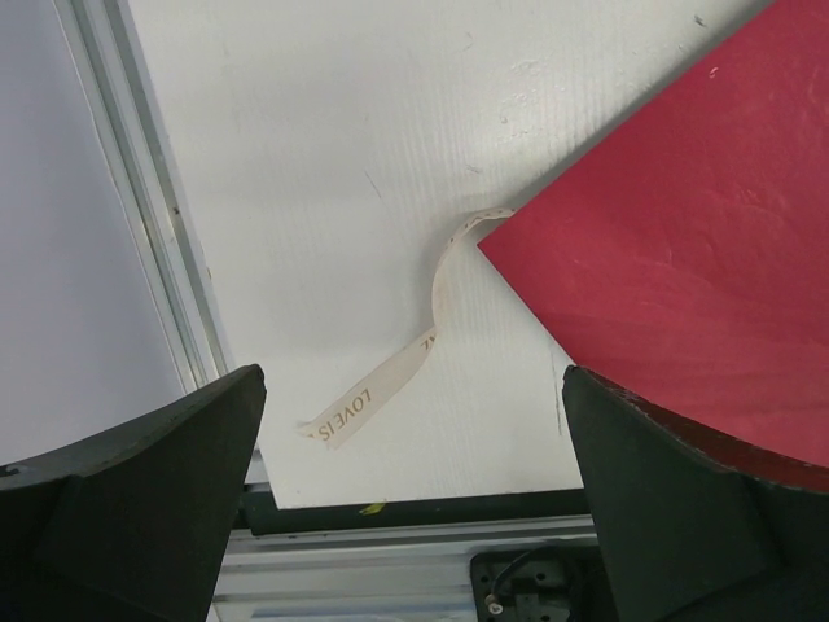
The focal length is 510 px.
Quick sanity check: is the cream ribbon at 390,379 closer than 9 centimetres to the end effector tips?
no

